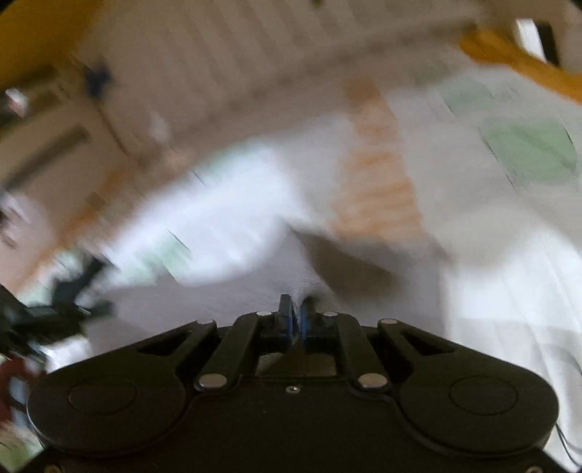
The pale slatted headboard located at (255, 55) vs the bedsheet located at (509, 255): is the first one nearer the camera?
No.
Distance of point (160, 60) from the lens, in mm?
889mm.
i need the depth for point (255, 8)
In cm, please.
70.4cm.
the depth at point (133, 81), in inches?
38.1in.
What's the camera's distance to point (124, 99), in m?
1.040m.
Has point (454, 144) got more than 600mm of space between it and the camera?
No.
